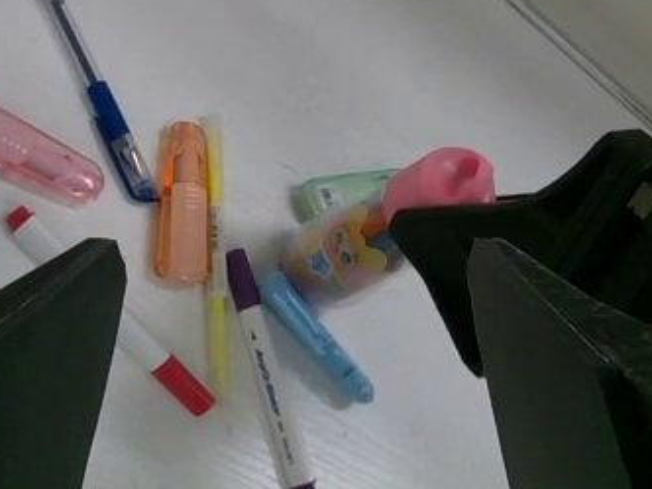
measured distance the point at (x=431, y=105) to the point at (x=93, y=391) (centimeters)	42
the point at (x=431, y=105) depth estimate (centimeters)	52
the point at (x=328, y=419) depth (centimeters)	40
distance camera to the point at (x=89, y=197) (centimeters)	35
distance from the point at (x=527, y=293) to the point at (x=629, y=179) (centimeters)	13
the point at (x=527, y=293) distance to camera (centimeters)	11
camera-to-point at (x=93, y=391) distance (centimeters)	13
straight-line distance the point at (x=328, y=419) to the point at (x=89, y=197) (centimeters)	16
